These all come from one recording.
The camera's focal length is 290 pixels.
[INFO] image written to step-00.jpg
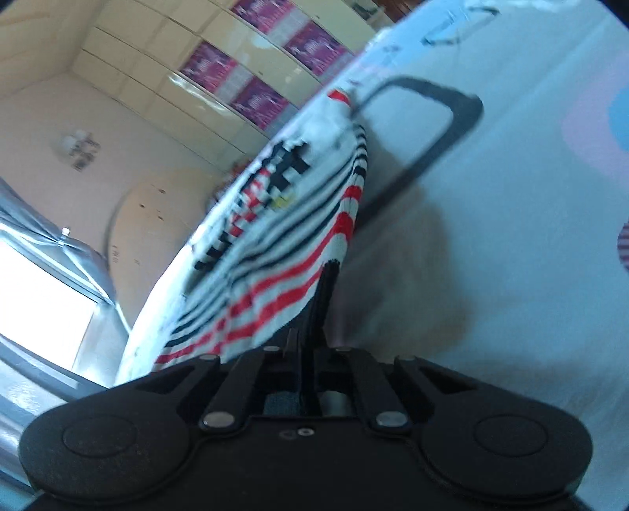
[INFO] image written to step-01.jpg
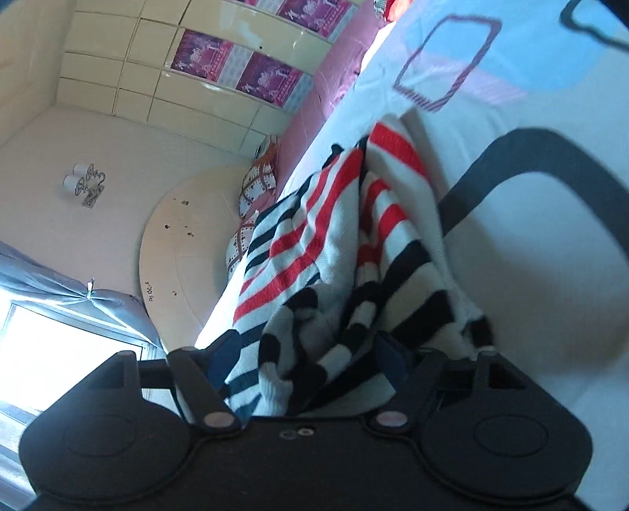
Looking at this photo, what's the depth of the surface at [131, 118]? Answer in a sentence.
The distance from the camera to the surface at [131, 118] is 2.121 metres.
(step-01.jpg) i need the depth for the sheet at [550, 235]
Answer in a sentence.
The distance from the camera to the sheet at [550, 235] is 0.097 metres.
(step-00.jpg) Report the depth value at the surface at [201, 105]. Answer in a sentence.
The surface at [201, 105] lies at roughly 2.344 metres from the camera.
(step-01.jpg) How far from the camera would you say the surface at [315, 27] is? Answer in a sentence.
The surface at [315, 27] sits 1.747 metres from the camera.
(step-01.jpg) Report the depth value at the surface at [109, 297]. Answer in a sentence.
The depth of the surface at [109, 297] is 1.198 metres.
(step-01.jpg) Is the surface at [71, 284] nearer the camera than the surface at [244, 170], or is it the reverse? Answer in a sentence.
Checking the surface at [71, 284] against the surface at [244, 170], the one with less depth is the surface at [71, 284].
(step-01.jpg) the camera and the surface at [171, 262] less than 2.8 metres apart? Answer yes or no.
Yes.
